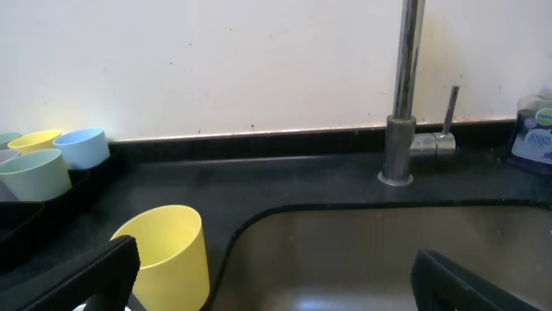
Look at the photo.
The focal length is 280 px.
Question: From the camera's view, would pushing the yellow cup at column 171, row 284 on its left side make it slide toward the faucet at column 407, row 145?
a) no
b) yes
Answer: b

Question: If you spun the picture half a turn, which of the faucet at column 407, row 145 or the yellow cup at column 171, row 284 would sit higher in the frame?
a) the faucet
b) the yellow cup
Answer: b

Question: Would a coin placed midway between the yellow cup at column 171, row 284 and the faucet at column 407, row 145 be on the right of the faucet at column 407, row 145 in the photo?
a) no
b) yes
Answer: a

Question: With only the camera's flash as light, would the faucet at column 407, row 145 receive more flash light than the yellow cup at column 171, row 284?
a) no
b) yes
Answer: a

